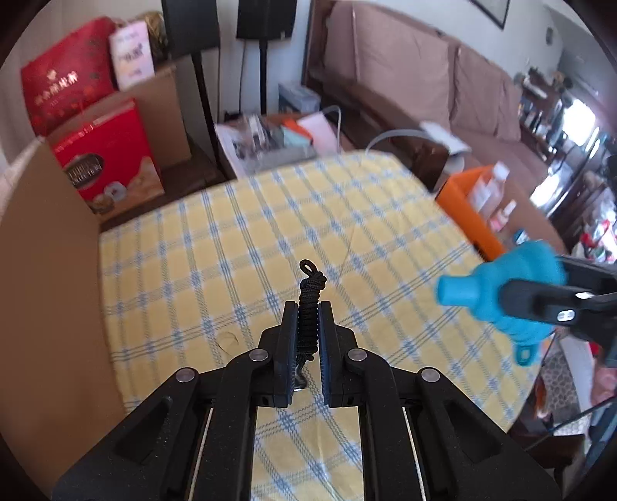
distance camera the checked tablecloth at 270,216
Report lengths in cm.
Around 24.2 cm
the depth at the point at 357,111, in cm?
Around 56.8 cm
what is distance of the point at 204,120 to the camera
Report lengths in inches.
Around 27.7 in
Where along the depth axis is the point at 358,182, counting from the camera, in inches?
Around 11.2 in
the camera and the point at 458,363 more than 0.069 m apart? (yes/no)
Yes
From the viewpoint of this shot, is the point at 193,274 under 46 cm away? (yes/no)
Yes
